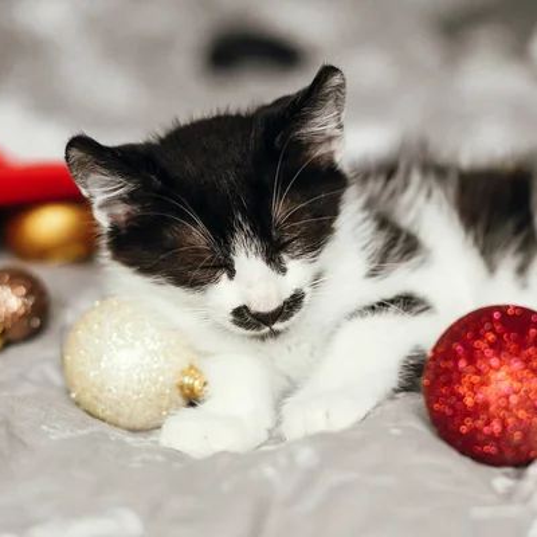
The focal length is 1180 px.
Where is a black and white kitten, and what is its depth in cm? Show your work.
Location: (300, 259)
Opposite edges: (102, 239), (533, 279)
Span in pixels = sqrt((533 - 102)^2 + (279 - 239)^2) = 433 px
Real span: about 19.2 cm
Depth = focal length * real span / span in pixels = 1180 * 19.2 / 433 = 52.3 cm
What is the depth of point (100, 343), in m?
0.520
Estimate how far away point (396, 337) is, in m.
0.518
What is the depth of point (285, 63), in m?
0.834
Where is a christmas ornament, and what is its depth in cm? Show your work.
Location: (129, 367)
Opposite edges: (71, 330), (187, 402)
Span in pixels = sqrt((187 - 71)^2 + (402 - 330)^2) = 137 px
Real span: about 6.0 cm
Depth = focal length * real span / span in pixels = 1180 * 6.0 / 137 = 51.7 cm
